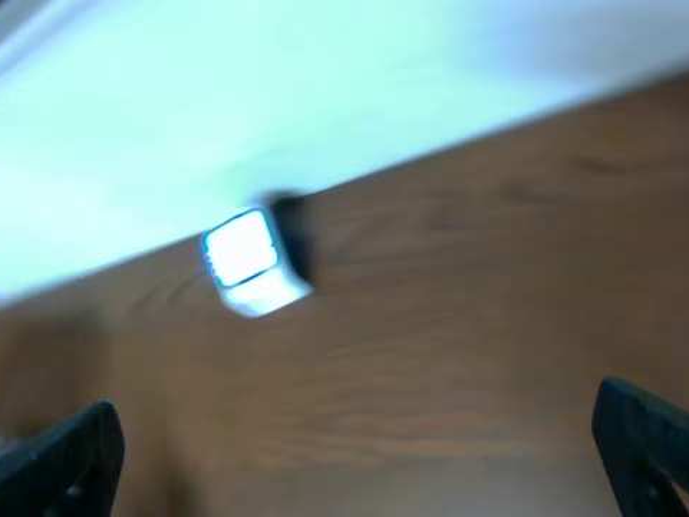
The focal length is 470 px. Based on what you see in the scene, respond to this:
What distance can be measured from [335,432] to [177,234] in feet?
1.443

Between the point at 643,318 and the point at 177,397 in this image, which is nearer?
the point at 643,318

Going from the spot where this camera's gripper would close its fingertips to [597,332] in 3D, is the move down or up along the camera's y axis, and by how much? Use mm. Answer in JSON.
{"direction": "down", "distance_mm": 35}

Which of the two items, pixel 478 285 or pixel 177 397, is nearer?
pixel 478 285

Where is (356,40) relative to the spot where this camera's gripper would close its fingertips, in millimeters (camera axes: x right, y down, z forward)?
(11, -229, 320)

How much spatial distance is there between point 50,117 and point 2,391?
70.8 centimetres

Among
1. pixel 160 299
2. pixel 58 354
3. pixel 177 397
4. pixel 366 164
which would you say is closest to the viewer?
pixel 366 164

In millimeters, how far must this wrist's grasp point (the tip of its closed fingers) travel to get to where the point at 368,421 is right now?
452

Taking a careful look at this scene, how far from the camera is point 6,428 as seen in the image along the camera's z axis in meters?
0.882

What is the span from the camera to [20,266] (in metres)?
0.907

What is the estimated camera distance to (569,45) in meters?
0.422

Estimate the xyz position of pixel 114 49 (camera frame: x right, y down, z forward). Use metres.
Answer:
(-0.208, -0.188, 0.417)

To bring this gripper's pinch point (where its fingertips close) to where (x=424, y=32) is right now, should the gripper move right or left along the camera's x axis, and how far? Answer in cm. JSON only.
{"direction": "right", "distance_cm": 7.0}

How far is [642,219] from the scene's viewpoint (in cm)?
44.2

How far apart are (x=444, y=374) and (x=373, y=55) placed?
327 millimetres

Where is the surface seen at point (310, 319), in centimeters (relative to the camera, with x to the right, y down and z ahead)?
(-4.3, 7.9, 60.4)

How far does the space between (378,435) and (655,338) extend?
0.287 metres

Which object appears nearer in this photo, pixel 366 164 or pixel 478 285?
pixel 478 285

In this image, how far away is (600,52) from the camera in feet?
1.413

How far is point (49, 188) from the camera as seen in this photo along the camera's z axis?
64.3 centimetres

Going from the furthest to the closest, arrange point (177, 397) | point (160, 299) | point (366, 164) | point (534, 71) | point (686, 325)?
point (160, 299) > point (177, 397) > point (366, 164) > point (534, 71) > point (686, 325)

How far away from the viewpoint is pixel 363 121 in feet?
1.703

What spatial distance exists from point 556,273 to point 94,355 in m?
0.756

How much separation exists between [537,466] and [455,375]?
0.363 feet

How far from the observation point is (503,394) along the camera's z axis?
0.459m

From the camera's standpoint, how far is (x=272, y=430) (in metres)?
0.582

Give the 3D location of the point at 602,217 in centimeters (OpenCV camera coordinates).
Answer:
(25.7, -4.1, 46.1)
